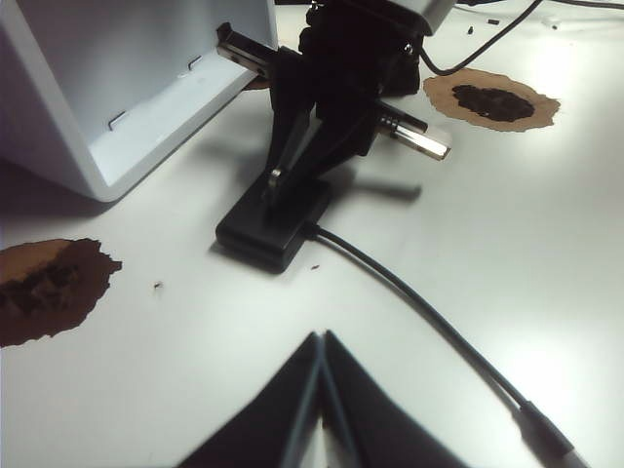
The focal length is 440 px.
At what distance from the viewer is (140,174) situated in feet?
1.142

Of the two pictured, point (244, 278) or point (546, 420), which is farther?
point (244, 278)

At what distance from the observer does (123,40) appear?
0.345 meters

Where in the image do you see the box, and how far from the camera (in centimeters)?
[255,233], 28.2 centimeters

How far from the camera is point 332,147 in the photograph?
291 millimetres

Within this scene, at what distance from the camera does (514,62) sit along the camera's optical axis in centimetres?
43.5

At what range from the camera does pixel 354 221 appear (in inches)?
12.26

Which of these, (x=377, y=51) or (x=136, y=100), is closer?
(x=377, y=51)

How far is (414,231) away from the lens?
0.307m

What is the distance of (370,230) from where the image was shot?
30.6 cm

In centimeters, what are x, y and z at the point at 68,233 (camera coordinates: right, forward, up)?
(-18.4, 32.6, 0.1)

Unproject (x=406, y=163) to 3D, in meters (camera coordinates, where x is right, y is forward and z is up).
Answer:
(0.068, 0.351, 0.057)

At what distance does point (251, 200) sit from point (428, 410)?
0.170 meters

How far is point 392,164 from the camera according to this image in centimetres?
35.0

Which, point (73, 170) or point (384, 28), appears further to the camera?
point (73, 170)

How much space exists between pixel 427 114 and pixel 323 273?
0.193 m

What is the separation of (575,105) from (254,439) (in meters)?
0.426

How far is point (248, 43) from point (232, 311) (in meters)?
0.194
